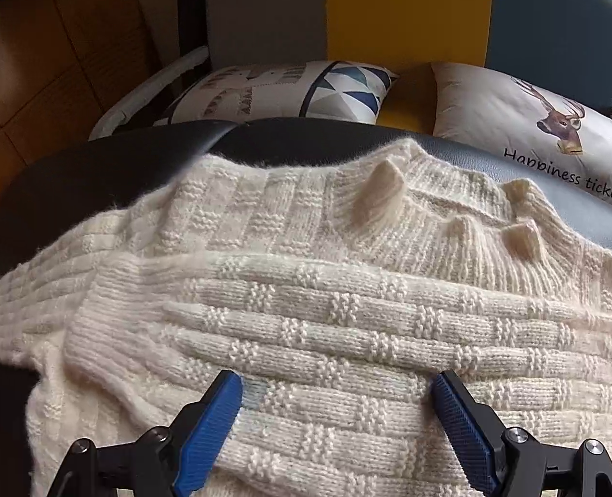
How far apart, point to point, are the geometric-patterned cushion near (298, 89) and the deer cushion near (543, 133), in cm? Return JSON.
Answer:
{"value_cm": 45.8}
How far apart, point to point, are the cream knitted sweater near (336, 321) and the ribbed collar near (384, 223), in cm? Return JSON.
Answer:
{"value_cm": 6.0}
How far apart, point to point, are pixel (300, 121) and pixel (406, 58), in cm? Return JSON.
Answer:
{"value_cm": 50.4}
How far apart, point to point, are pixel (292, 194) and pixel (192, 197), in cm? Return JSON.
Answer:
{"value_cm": 6.4}
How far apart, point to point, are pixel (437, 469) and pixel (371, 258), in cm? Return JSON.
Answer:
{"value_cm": 10.0}
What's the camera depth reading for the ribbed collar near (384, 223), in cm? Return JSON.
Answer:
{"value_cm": 15.1}
